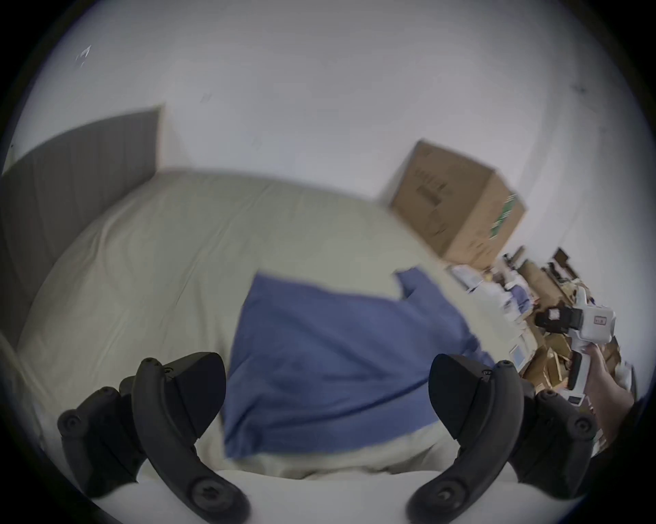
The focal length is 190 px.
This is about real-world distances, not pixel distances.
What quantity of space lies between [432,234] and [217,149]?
4.020ft

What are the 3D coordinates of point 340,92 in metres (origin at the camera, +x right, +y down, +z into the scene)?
(0.061, -0.884, 0.752)

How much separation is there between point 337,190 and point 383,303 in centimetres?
81.8

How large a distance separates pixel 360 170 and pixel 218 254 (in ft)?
3.189

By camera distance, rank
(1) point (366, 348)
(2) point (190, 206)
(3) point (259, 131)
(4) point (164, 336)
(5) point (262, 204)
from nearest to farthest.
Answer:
(4) point (164, 336) < (1) point (366, 348) < (2) point (190, 206) < (5) point (262, 204) < (3) point (259, 131)

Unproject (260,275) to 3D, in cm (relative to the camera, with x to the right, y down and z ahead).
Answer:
(-15.0, 2.8, 41.5)

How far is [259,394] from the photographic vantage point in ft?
0.766

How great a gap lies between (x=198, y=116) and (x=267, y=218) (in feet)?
2.550

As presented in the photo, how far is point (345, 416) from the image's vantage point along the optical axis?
246mm

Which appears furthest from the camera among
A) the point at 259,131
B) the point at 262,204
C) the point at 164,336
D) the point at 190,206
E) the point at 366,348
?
the point at 259,131

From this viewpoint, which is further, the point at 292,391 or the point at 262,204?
the point at 262,204

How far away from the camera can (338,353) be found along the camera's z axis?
32.9cm

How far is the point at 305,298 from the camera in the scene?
1.312 feet

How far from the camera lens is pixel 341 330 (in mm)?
368

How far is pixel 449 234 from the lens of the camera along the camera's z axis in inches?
31.07

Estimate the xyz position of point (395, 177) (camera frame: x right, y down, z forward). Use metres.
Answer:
(0.443, -0.562, 1.156)

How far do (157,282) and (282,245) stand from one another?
332 mm

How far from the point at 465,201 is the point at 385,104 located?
27.10 inches

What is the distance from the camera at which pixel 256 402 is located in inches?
8.82

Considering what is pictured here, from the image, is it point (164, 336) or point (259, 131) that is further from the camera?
point (259, 131)

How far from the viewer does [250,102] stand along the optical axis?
0.702 meters

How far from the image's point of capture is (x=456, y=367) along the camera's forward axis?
0.063 meters

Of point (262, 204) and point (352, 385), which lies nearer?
point (352, 385)
